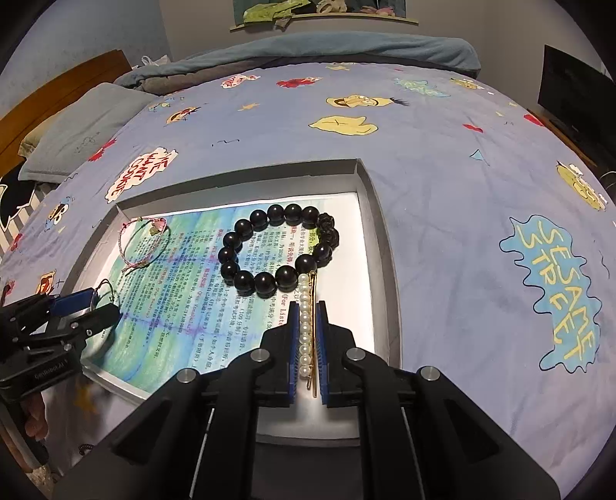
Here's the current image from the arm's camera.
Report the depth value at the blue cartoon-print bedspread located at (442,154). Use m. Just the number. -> 0.236
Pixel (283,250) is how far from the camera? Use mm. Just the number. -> 174
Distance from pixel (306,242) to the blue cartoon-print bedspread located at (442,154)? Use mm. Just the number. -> 211
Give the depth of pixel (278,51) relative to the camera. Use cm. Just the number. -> 74.1
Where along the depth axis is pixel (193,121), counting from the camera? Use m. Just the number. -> 0.453
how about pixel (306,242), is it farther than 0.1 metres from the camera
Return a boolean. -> True
